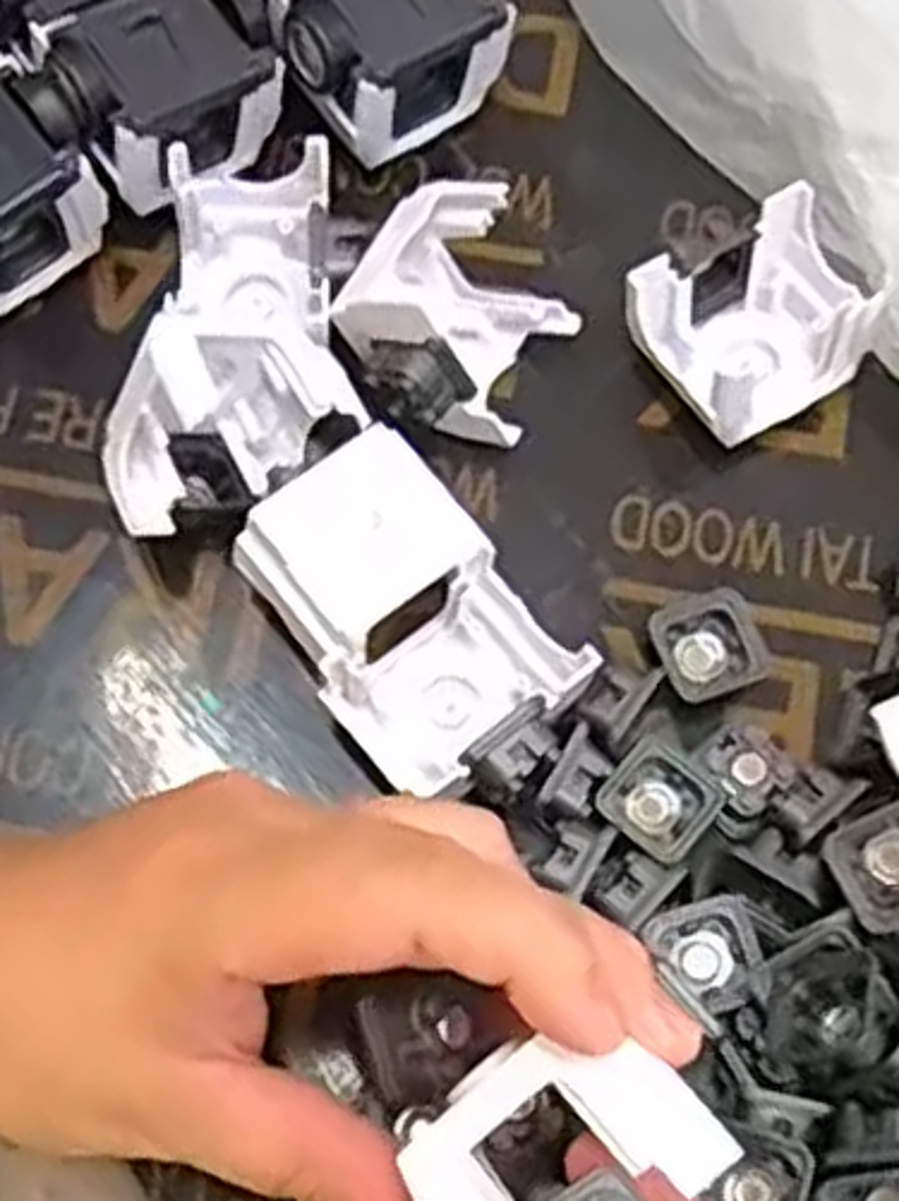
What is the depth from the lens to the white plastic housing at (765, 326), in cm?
40.0
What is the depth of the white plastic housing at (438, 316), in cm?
39.2
